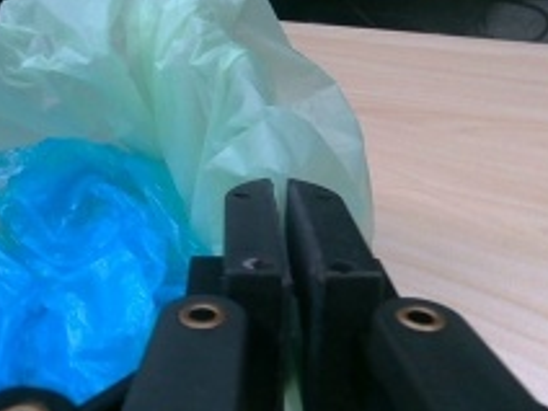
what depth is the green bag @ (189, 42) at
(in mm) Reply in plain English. As far as I can tell, the green bag @ (189, 42) is 164mm from the camera.
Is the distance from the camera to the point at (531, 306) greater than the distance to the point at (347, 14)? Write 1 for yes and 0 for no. 0
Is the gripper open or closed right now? The gripper looks closed or very nearly so, with its two black fingers almost touching.
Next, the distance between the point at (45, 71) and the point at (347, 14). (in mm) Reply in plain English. The straight-line distance between the point at (45, 71) and the point at (347, 14) is 1519mm.
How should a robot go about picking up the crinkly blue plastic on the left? Pinch a raised fold of the plastic gently and lift it slowly, since it is thin and could tear or slip.
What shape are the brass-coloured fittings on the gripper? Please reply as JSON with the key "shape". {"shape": "round ring"}
